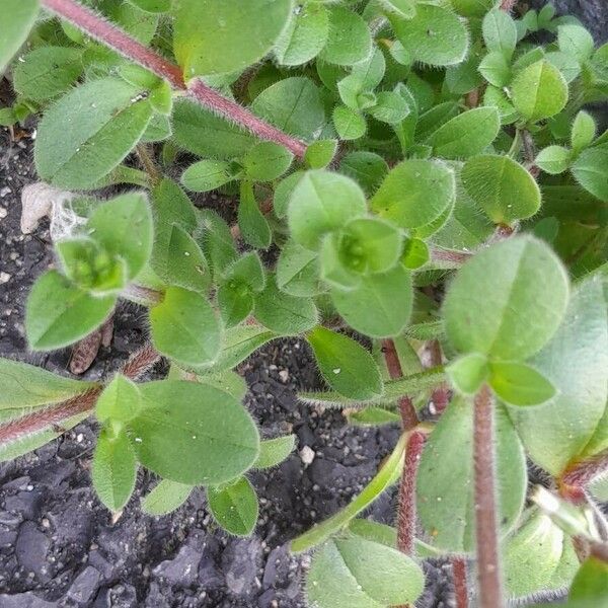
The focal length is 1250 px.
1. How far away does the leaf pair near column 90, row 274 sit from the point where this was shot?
160mm
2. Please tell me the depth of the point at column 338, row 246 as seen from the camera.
164mm
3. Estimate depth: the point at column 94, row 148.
179mm
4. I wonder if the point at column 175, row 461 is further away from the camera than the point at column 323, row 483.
no
